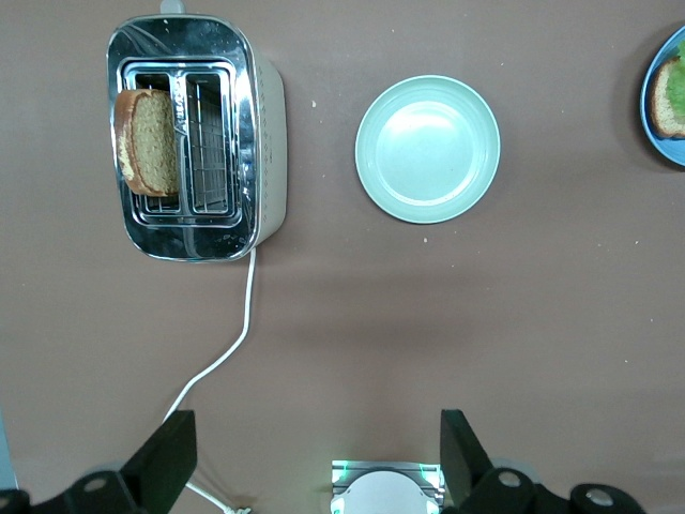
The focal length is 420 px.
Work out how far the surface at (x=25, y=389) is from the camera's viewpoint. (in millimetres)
Estimated at 706mm.
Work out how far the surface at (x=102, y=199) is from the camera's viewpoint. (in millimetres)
Estimated at 625mm.
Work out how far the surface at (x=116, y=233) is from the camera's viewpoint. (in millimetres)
Estimated at 637mm.
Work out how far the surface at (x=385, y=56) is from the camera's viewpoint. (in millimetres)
Estimated at 567mm.
